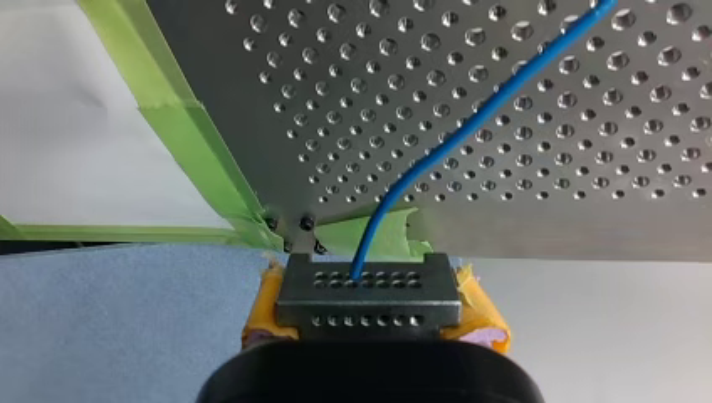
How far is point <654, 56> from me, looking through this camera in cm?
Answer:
22.2 centimeters.
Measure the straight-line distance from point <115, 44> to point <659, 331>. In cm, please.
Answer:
44.4 centimeters.
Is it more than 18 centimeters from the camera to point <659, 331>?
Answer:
Yes.
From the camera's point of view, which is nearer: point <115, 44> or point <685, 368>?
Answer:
Point <115, 44>.
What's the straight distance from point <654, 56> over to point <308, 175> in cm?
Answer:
20.1 centimeters.
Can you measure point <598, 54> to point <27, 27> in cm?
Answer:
29.9 centimeters.
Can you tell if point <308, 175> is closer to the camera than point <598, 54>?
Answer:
No.
